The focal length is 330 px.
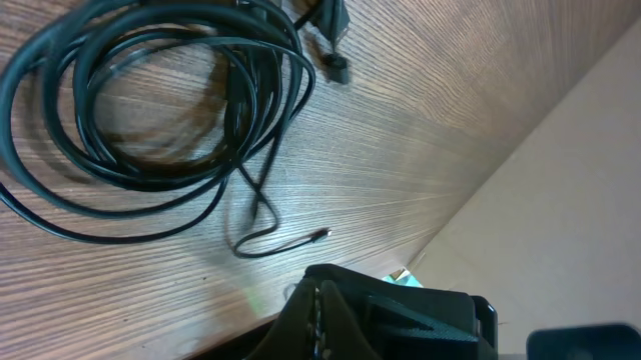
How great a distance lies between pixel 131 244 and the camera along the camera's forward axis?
0.188 meters

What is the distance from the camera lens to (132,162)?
152 mm

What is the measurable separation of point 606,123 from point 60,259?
832mm

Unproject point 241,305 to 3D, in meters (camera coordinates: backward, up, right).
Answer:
(-0.350, -0.135, -0.086)

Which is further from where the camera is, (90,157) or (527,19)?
(527,19)

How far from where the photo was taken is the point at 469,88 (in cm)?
33.1

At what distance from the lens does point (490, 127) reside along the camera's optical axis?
0.471 metres

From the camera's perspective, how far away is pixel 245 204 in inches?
9.08

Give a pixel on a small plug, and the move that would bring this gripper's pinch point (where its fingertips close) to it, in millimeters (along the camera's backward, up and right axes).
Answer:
(319,236), offset (-256, -26, 0)

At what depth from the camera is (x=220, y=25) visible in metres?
0.125

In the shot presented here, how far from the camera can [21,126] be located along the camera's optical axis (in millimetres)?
115

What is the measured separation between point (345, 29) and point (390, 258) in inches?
22.21

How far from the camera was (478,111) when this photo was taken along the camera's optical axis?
395mm

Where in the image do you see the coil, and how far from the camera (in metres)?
[238,110], 0.161 metres

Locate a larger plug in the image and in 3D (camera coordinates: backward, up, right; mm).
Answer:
(336, 40), at (-176, 76, 8)

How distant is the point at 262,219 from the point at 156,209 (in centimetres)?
9.3

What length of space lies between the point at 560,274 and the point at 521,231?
0.352 ft

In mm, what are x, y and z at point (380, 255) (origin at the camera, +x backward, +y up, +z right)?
(-595, -136, 108)

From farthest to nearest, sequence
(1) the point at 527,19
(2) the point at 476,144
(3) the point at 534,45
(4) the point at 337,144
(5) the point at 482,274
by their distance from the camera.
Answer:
(5) the point at 482,274, (2) the point at 476,144, (3) the point at 534,45, (1) the point at 527,19, (4) the point at 337,144

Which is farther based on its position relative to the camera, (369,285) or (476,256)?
(476,256)
